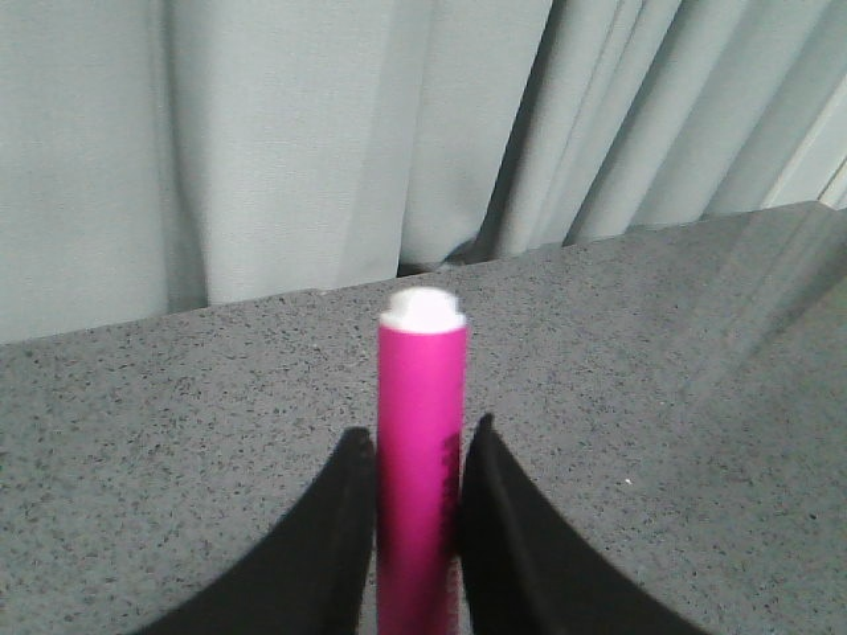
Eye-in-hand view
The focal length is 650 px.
**Please tell me how far I should go up or down in the gripper frame to center on the pen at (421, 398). Use centimetres.**
up: 2.4 cm

